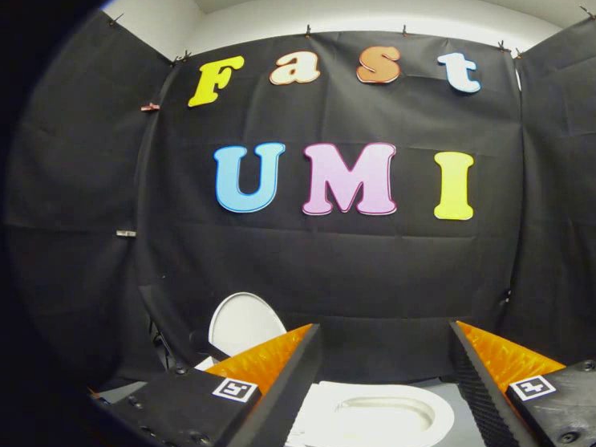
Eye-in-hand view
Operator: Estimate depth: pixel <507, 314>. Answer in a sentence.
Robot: Looking through the camera, pixel <507, 314> is about 85.2cm away.
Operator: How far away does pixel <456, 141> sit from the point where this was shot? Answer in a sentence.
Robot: The estimated depth of pixel <456, 141> from the camera is 85.7cm.
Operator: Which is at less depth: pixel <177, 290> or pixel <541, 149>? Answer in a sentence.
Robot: Of pixel <177, 290> and pixel <541, 149>, the shallower in depth is pixel <541, 149>.
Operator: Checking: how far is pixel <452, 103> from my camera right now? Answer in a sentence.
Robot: Looking through the camera, pixel <452, 103> is about 84.4cm away.
